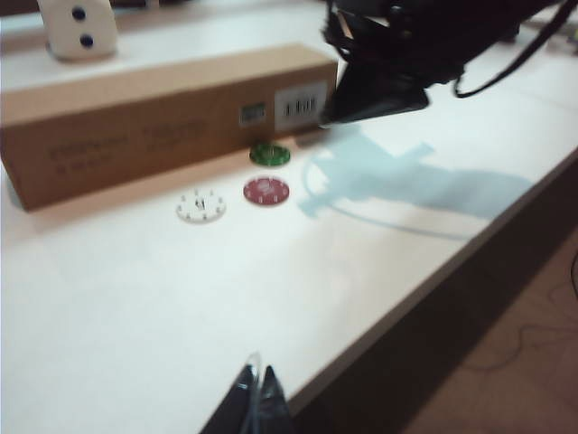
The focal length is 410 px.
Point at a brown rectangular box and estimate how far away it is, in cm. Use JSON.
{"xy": [135, 100], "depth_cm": 30.9}
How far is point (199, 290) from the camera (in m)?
0.256
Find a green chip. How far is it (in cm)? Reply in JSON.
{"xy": [270, 154], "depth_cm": 38.3}
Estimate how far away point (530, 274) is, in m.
1.293
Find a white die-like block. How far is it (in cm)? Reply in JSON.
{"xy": [80, 26], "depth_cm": 51.5}
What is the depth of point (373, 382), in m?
0.993
